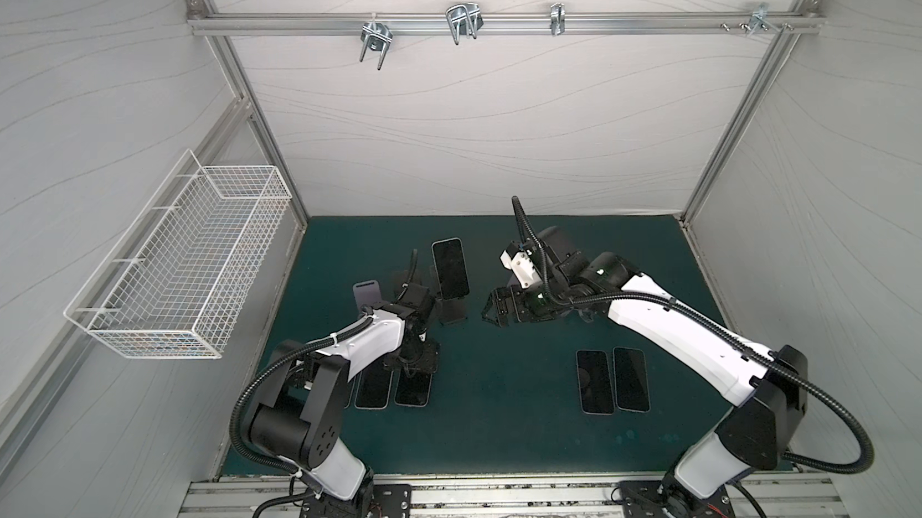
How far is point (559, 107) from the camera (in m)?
0.982
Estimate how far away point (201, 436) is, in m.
0.804
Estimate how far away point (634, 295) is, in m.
0.510
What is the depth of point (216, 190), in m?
0.810
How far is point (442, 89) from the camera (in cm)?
95.1
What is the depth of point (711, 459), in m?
0.571
